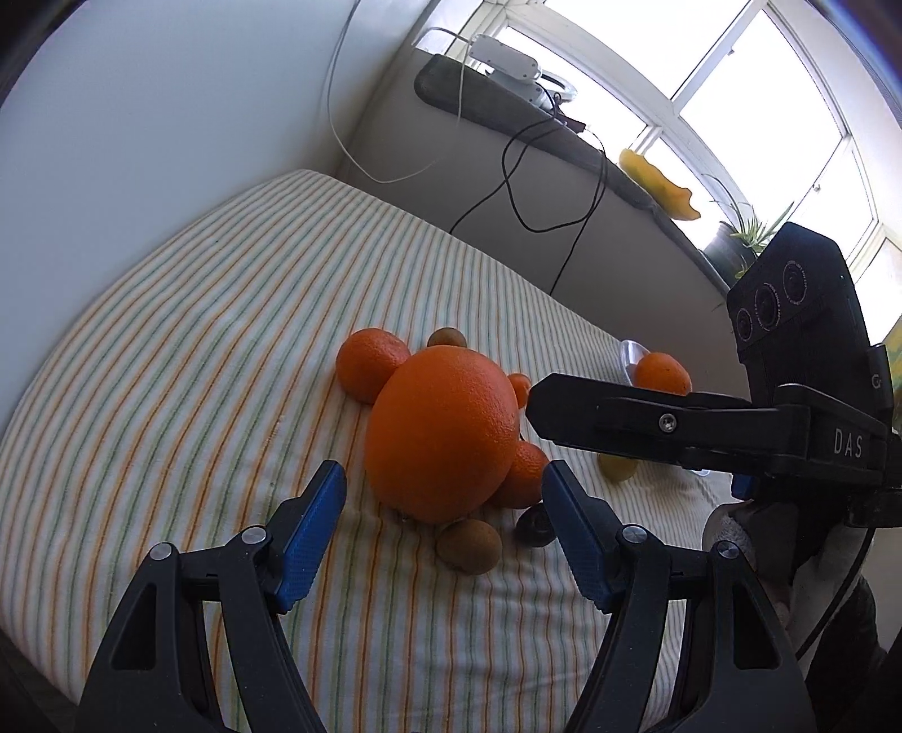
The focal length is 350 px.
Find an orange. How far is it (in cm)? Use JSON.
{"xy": [443, 428], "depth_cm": 11.7}
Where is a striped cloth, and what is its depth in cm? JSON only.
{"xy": [189, 403], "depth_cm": 12.2}
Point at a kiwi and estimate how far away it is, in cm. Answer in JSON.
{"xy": [468, 546], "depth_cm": 12.9}
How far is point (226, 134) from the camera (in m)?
0.162
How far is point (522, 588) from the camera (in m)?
0.143
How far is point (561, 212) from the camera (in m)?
0.487
